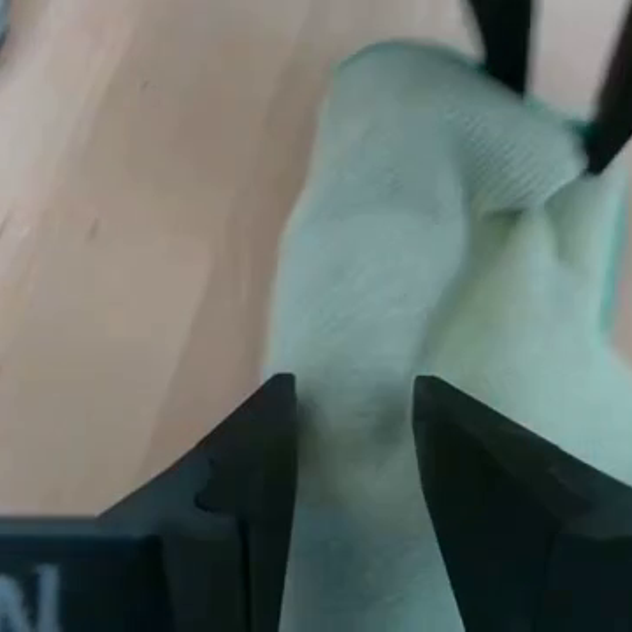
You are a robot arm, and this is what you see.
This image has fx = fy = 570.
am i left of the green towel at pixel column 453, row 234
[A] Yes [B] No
[A] Yes

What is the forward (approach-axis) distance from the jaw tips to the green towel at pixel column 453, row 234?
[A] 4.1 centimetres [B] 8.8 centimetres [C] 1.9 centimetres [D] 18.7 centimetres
[A] 4.1 centimetres

